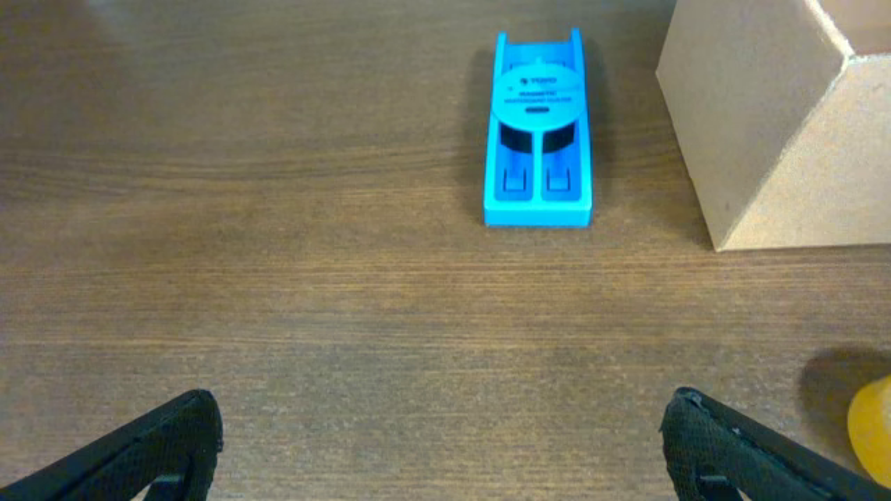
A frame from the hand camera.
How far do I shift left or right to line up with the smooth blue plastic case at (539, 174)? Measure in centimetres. 4.7 to the right
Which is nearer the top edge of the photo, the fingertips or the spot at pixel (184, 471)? the fingertips
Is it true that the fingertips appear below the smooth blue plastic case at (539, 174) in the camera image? yes
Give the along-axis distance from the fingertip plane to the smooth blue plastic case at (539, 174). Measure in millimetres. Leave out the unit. 149
